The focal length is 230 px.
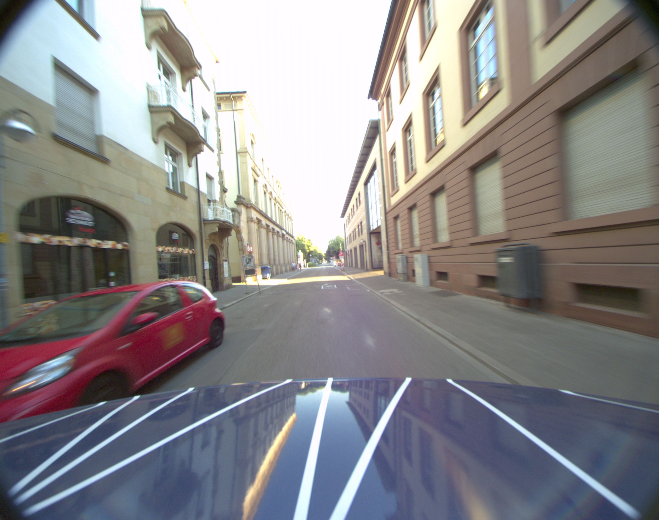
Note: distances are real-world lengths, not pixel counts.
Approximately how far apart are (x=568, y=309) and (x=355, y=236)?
3180 centimetres

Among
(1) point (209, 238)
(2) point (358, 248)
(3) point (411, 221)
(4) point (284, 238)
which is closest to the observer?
(3) point (411, 221)

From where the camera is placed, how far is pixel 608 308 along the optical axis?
155 inches

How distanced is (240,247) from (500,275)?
62.3 feet

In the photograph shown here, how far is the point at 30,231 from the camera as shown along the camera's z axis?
6.30 m

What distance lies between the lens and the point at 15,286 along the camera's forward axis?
4977 mm

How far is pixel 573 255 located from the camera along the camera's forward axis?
4328 millimetres

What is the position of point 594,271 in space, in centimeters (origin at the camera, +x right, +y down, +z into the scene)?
(456, 16, 400)

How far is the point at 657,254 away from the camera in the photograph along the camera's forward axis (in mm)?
3227

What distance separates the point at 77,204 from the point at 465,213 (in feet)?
37.5

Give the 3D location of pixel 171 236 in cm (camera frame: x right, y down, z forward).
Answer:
(-721, -118, 1052)

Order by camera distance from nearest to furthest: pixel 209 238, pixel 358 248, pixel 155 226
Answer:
pixel 155 226, pixel 209 238, pixel 358 248

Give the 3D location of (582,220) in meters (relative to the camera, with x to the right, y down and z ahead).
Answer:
(4.70, -0.79, 4.32)

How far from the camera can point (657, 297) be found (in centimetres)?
321

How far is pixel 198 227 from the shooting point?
40.5 feet

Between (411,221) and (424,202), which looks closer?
(424,202)

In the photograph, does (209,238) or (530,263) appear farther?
(209,238)

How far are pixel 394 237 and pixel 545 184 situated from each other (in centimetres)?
1050

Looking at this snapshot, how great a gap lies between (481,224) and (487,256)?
1120 mm

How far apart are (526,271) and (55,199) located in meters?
11.2

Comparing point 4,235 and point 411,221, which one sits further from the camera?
point 411,221

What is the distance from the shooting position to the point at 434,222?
9.82 m

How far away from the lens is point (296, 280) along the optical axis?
23.2m
